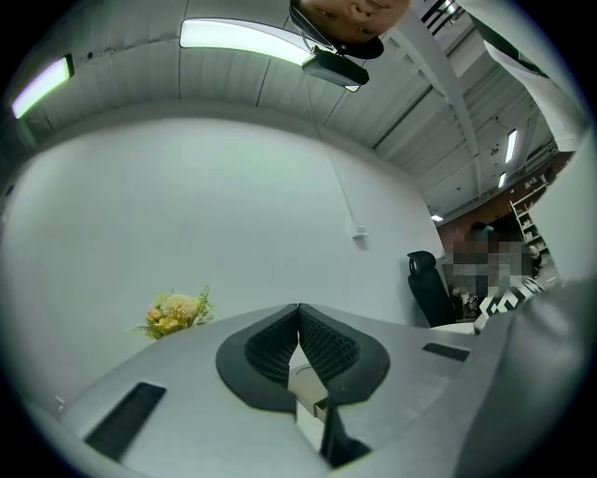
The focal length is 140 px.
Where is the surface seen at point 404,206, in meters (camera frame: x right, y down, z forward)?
(1.087, -0.314, 1.210)

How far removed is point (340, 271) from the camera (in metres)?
0.626

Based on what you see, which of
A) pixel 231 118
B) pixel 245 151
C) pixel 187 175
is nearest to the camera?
pixel 187 175

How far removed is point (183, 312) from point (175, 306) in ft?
0.058

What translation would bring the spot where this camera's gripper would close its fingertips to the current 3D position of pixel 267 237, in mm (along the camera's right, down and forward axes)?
(-128, -54, 446)

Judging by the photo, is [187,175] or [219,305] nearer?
[219,305]

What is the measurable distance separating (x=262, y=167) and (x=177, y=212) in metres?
0.457

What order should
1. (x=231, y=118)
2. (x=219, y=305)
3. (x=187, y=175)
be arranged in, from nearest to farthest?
(x=219, y=305)
(x=187, y=175)
(x=231, y=118)

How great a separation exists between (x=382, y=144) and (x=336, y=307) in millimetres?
1944

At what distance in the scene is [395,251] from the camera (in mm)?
858

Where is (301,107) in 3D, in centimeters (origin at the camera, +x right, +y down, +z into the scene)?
(4.2, -120.3, 102.6)

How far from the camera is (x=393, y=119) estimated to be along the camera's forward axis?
112.7cm

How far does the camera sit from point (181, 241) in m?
0.426

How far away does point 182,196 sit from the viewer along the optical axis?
0.477 m

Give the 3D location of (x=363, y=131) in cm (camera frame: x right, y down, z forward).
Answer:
(75.6, -122.2, 129.6)

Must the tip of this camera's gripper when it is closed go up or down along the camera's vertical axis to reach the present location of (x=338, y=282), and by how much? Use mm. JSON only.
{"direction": "down", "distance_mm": 147}

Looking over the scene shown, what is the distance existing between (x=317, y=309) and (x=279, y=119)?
4.369 ft

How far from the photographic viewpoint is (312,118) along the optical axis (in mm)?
1135

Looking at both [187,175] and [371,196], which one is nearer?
[187,175]

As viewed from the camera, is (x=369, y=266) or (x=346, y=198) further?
(x=346, y=198)

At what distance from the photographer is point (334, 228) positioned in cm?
70.7

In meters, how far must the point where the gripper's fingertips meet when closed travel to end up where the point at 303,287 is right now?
0.449

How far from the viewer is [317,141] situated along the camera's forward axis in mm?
998

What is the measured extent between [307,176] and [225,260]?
2.031ft

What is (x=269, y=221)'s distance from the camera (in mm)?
585

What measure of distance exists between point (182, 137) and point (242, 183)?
52.1 cm

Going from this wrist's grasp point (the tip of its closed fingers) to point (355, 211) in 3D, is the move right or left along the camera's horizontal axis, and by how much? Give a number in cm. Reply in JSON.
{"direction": "right", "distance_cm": 35.7}
